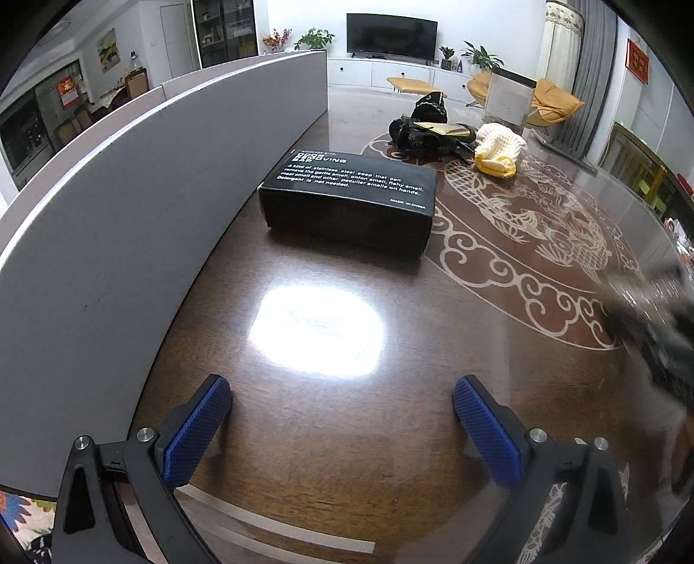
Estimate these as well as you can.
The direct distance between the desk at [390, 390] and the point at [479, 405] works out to 1.8 inches.
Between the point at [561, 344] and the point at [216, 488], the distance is 8.5 inches.
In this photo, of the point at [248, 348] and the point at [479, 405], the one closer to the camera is the point at [479, 405].
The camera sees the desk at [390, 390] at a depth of 4.8 inches.
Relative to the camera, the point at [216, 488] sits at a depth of 3.7 inches.
